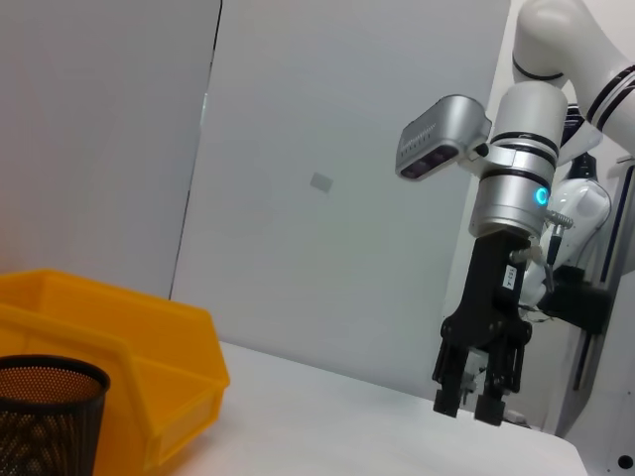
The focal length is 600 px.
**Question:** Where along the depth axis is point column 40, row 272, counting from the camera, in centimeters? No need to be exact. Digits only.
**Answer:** 60

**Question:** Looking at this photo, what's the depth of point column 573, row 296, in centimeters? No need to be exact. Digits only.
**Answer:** 196

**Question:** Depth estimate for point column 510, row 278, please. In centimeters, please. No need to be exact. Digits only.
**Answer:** 55

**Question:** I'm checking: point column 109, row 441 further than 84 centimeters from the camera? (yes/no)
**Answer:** no

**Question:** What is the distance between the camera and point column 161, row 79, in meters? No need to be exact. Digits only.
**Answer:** 0.78

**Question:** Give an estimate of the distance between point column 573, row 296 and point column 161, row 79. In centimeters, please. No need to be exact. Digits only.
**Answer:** 162

